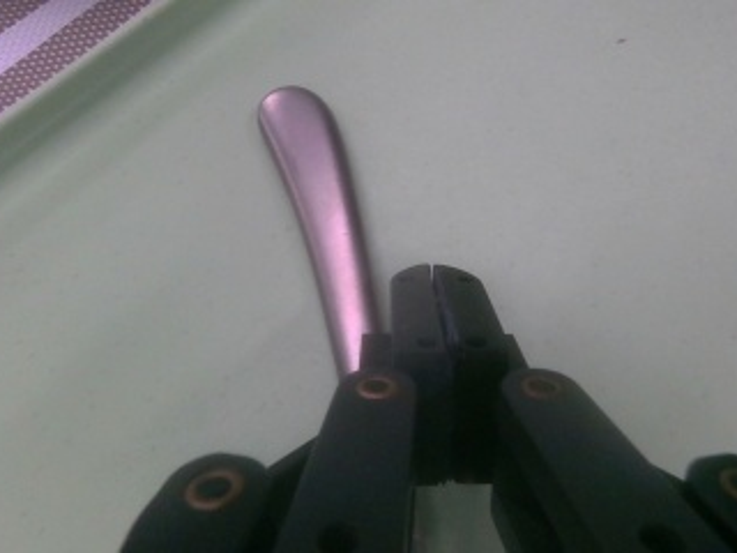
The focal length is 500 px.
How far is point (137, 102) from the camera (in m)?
0.130
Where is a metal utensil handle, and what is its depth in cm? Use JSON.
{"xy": [318, 213], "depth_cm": 12.2}
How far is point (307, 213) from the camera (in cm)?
12.2
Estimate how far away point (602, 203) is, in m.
0.125
